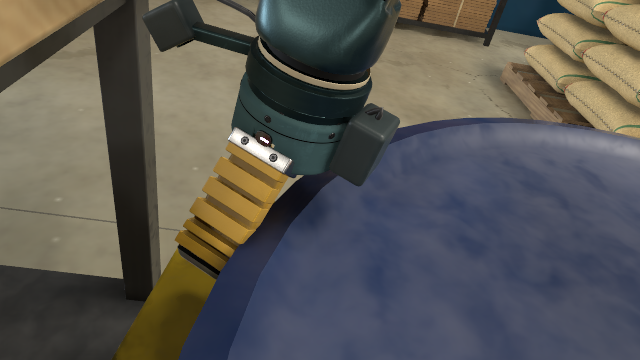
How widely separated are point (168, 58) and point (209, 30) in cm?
232.7

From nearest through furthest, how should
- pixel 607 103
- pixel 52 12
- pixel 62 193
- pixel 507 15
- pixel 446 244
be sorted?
1. pixel 52 12
2. pixel 446 244
3. pixel 62 193
4. pixel 607 103
5. pixel 507 15

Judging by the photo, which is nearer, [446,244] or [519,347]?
[519,347]

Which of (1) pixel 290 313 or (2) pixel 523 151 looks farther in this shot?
(2) pixel 523 151

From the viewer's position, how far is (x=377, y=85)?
2586 millimetres

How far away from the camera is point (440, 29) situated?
362.3 centimetres

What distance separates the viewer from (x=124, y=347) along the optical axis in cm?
34.6

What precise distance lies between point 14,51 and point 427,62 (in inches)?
122.57

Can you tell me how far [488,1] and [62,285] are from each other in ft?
11.99

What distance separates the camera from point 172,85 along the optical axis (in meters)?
2.13

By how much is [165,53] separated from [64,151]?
40.72 inches

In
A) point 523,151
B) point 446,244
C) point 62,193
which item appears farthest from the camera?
point 62,193

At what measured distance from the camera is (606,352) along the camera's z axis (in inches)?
9.17

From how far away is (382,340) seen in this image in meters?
0.22

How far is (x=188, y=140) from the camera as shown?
1.77 metres

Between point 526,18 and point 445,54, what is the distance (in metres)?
1.49

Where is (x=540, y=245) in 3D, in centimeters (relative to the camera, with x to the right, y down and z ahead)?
(15.1, 4.5, 30.0)

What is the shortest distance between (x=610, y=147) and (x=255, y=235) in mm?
397

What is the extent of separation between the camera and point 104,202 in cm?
139.9

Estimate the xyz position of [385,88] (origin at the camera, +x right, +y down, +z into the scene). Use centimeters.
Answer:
(38.3, -53.5, 257.1)

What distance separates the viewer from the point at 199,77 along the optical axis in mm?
2249

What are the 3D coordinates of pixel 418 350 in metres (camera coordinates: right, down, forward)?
(0.048, 0.083, 0.215)

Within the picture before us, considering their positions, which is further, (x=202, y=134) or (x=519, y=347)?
(x=202, y=134)
